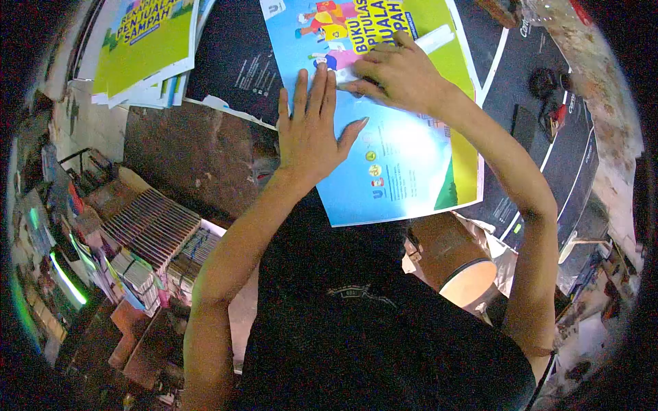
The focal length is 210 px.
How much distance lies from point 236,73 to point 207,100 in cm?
6.6

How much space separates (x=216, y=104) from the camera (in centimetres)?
27.8

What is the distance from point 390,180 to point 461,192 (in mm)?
151

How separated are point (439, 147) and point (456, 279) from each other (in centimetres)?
79.6

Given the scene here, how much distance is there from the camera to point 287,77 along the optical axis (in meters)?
0.263

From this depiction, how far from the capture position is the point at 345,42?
0.239 metres

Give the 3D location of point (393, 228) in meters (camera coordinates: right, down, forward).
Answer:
(0.135, 0.049, 0.423)

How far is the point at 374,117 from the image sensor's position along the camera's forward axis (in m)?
0.294

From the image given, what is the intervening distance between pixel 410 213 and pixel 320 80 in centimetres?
27.4

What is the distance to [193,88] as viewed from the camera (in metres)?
0.262

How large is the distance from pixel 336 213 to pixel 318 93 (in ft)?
0.693

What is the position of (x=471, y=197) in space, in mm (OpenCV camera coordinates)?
(285, -13, 349)

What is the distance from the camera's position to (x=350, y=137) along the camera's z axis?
0.294 metres

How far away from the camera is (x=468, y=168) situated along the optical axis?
318 mm

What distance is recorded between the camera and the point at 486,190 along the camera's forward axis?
0.342 metres

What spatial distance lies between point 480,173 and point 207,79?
1.696 feet

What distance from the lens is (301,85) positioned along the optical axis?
0.261 meters

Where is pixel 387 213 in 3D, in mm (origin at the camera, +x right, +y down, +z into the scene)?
(108, 16, 376)
